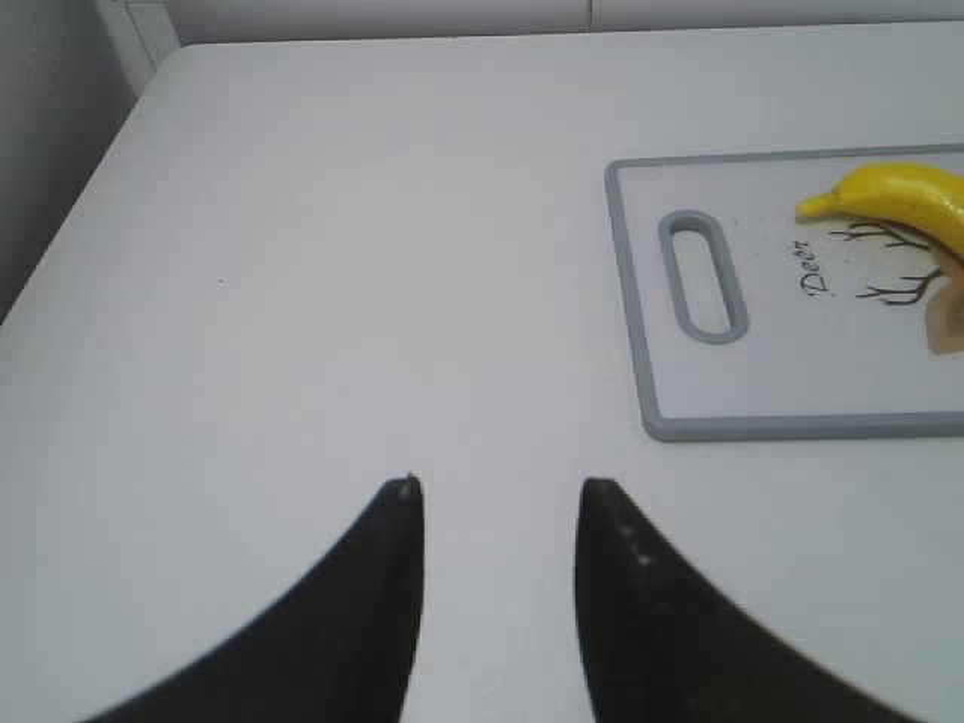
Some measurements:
the board at (651, 363) distance from fingertips (inches) = 12.0
